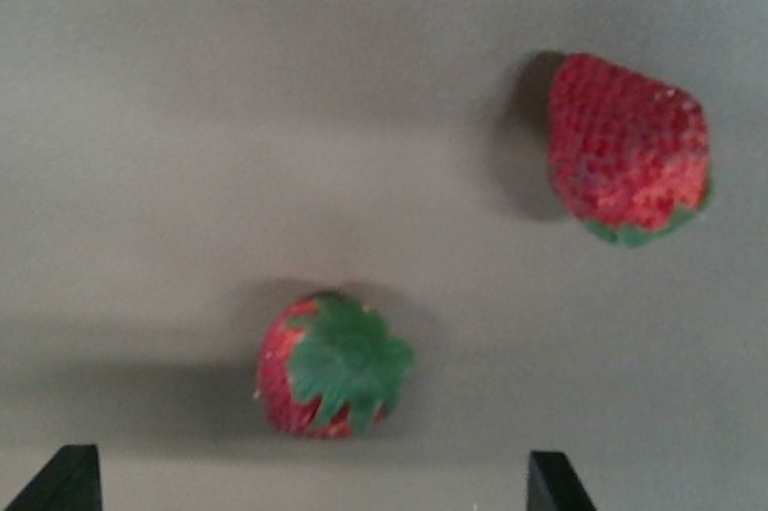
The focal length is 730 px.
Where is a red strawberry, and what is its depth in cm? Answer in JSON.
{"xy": [631, 134], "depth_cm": 13.7}
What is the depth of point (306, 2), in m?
0.145
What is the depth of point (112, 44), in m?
0.145
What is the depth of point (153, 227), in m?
0.159
